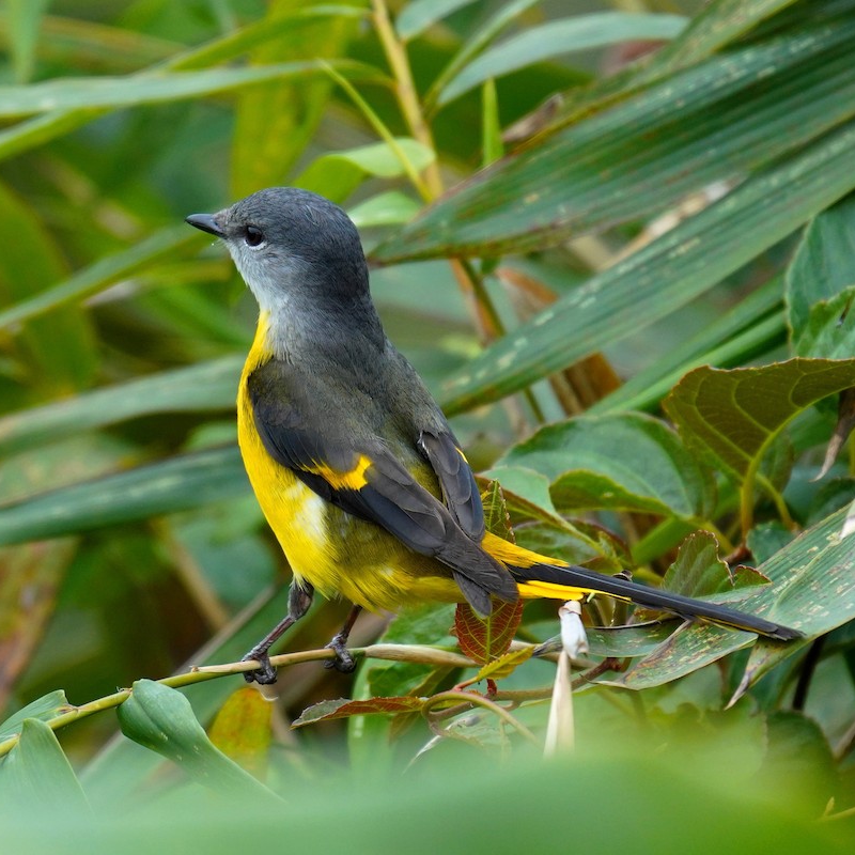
Q: How far is the broad green leaf at (60, 510) away from the bird at (371, 444)? Roughly is fine.
A: 0.10m
Q: Point (698, 118) is how far from the serrated leaf at (807, 379)? Roughly is fine.
A: 0.11m
Q: Out of the broad green leaf at (60, 510) and the serrated leaf at (807, 379), which is closer in?
A: the serrated leaf
Q: I need to know: is point (110, 490) nearer the camera than point (830, 229) is?
A: nope
Q: Estimate the distance between the camera and the bird at (371, 444). Roughly is fine.
A: 0.44m
Q: the depth at point (315, 531)? Roughly is fine.
A: 0.44m
Q: How far would I have to move to get from point (110, 490) to point (830, 229) in a straight line? Roughly is fine.
A: 0.19m
Q: What's the distance from my viewpoint to point (698, 118)? Roughly is fine.
A: 0.46m
